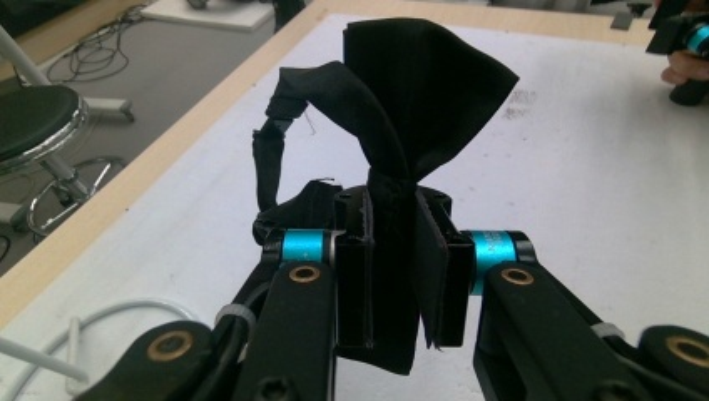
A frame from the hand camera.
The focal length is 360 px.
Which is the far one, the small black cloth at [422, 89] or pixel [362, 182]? Pixel [362, 182]
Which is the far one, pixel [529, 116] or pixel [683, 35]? Pixel [529, 116]
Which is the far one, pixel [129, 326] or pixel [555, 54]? Pixel [555, 54]
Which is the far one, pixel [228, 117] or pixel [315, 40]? Pixel [315, 40]
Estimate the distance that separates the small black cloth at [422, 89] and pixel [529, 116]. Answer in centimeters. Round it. 31 centimeters
